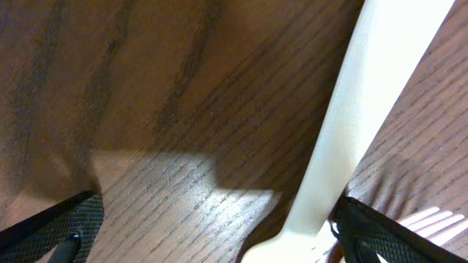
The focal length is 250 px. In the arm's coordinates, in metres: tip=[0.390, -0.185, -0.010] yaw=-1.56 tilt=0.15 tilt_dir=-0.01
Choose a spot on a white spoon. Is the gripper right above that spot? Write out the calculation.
White spoon: at (406, 7)
Spot straight below the gripper: (216, 211)
Offset right in the picture ≈ 0.054 m
Offset up in the picture ≈ 0.072 m
Picture right, in the arm's axes = (cos(yaw), sin(yaw)) = (cos(-1.56), sin(-1.56)) = (0.011, -1.000)
Picture up, in the arm's axes = (-sin(yaw), cos(yaw)) = (1.000, 0.011)
Move = offset right × picture right + offset up × picture up = 0.054 × (0.011, -1.000) + 0.072 × (1.000, 0.011) = (0.073, -0.053) m
New position = tip + move = (0.390, -0.185) + (0.073, -0.053) = (0.463, -0.238) m
Distance to move = √(0.073² + (-0.053)²) = 0.090 m
Lined up (within 0.02 m)? 0.090 ≥ 0.02, so no
